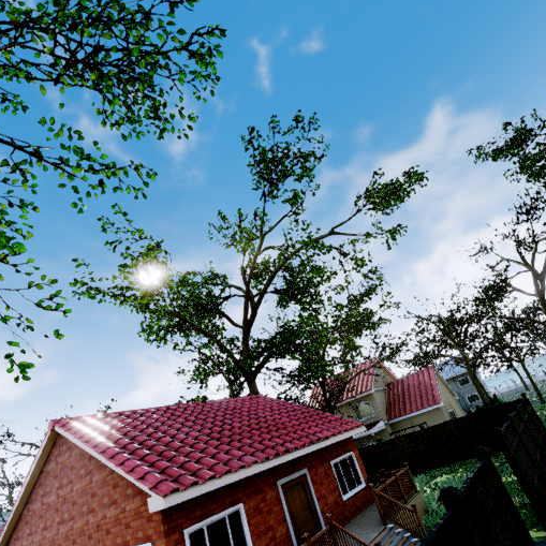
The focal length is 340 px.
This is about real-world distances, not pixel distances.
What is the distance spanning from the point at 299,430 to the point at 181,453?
5.17m

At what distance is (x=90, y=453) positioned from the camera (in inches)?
379

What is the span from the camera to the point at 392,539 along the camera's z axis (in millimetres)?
9682

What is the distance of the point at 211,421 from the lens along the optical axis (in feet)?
42.7

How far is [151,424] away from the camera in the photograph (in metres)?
11.9

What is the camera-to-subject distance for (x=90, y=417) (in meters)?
12.3

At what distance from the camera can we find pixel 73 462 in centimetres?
1072

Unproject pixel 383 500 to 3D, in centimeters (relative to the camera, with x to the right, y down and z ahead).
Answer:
(376, 774, 1119)

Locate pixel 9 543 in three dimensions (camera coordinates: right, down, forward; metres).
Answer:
(-9.88, 10.19, 12.62)

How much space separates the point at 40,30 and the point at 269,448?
48.5 feet

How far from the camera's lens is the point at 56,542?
10475 millimetres

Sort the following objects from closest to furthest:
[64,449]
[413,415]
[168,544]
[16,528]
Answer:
[168,544] → [64,449] → [16,528] → [413,415]

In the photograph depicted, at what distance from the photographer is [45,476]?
1175 centimetres

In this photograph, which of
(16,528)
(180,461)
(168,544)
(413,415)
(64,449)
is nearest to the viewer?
(168,544)

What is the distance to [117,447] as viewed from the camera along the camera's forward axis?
31.7 ft

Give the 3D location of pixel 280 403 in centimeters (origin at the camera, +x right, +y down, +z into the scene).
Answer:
(41, 679, 1734)

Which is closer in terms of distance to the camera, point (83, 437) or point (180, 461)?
point (180, 461)

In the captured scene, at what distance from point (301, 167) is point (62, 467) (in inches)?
834

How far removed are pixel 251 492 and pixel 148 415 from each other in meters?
5.32

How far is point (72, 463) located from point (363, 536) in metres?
9.38

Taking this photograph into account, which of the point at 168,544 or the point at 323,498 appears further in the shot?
the point at 323,498

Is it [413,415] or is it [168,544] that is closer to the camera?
[168,544]

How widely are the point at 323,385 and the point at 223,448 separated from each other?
18173 mm
